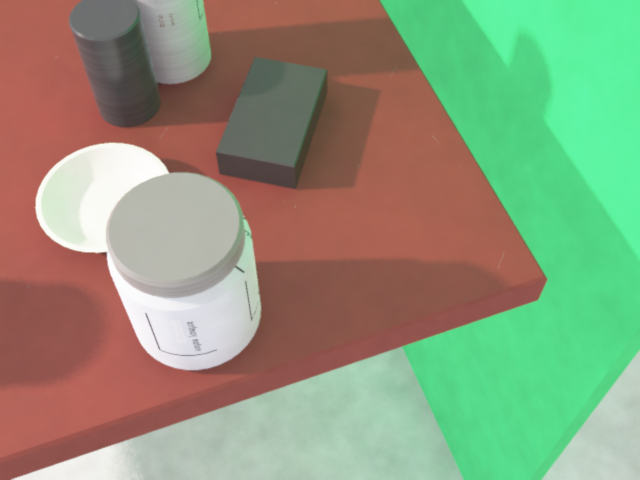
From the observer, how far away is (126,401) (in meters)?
0.44

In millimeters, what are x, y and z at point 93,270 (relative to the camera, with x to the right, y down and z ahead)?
(-136, 18, 488)

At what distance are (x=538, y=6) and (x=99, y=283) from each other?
0.37 meters

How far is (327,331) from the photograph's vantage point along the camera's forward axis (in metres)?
0.47

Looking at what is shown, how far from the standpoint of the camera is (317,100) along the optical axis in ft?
1.75

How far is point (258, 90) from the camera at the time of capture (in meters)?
0.54

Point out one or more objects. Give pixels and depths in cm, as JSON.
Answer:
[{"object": "bowl", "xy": [90, 192], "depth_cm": 51.5}, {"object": "cylinder", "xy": [116, 60], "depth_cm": 49.8}]

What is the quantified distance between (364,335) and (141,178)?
0.18 meters

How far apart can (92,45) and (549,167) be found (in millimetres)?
366

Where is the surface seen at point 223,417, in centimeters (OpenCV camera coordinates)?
(-14.5, 26.7, 121.9)

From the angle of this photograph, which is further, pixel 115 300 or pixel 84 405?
pixel 115 300

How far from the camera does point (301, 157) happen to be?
517 millimetres

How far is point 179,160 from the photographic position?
534 millimetres

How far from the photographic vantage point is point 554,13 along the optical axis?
0.58 m

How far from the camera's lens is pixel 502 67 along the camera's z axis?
2.231 feet

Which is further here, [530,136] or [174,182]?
[530,136]

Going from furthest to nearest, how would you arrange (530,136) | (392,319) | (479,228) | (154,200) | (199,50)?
(530,136)
(199,50)
(479,228)
(392,319)
(154,200)

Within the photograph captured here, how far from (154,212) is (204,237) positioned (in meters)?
0.03
